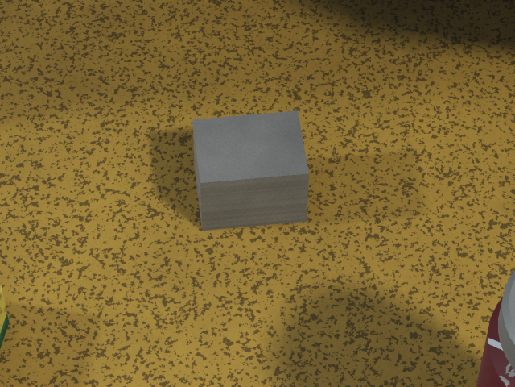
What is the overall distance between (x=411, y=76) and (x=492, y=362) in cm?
24.4

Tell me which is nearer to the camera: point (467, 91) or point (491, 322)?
point (491, 322)

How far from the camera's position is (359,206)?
68.8cm

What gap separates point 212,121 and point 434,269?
11.2 cm

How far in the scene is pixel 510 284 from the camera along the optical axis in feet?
1.684

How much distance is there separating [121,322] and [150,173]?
0.079 meters

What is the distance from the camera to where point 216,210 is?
2.197ft

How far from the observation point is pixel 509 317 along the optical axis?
505mm

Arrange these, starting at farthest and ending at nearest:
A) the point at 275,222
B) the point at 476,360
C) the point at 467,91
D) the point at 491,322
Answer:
the point at 467,91 > the point at 275,222 > the point at 476,360 > the point at 491,322

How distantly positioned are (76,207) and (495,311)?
22.5 cm

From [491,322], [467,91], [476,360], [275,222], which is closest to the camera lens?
[491,322]

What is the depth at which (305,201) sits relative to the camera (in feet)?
2.205

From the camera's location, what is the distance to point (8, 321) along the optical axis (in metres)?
0.647

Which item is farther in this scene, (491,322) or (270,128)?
(270,128)

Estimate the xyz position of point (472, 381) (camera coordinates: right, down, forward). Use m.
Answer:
(0.085, 0.074, 0.633)

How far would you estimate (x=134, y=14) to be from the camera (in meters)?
0.760

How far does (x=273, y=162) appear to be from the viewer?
26.04 inches

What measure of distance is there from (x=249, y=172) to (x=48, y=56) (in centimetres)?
13.8

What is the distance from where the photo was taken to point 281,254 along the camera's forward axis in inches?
26.44

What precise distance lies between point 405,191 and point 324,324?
0.079 meters

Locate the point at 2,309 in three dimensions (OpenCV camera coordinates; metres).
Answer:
(-0.101, 0.046, 0.634)

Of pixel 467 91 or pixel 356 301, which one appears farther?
pixel 467 91

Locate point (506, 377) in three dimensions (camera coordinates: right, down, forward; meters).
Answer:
(0.080, 0.059, 0.512)
